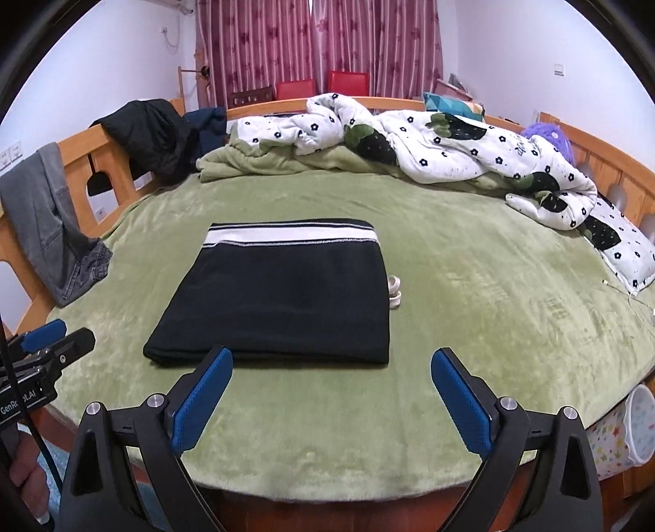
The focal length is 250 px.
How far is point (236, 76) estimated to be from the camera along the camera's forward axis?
1.711 m

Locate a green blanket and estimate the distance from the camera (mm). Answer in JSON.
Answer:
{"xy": [266, 163], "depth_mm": 797}

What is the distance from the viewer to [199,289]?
0.351 m

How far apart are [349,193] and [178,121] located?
2.639 ft

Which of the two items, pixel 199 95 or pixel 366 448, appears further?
pixel 199 95

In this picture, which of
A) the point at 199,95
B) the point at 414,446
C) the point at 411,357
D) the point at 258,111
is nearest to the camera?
the point at 414,446

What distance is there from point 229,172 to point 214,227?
50.9cm

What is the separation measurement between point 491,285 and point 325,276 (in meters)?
0.292

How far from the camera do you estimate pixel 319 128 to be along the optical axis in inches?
28.27

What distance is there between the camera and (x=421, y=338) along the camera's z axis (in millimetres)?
316

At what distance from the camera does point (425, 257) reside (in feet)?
1.473

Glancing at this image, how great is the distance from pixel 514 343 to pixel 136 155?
1.204 meters

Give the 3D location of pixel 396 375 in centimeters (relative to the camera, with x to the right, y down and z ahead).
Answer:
(7.7, 11.6, 27.7)

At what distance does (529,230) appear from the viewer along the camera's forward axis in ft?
1.749

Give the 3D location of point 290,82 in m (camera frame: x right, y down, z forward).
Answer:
(-0.382, -1.799, 1.768)

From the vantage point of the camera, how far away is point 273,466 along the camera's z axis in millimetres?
199

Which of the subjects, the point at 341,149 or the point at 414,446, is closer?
the point at 414,446

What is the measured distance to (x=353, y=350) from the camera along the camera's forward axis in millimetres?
280
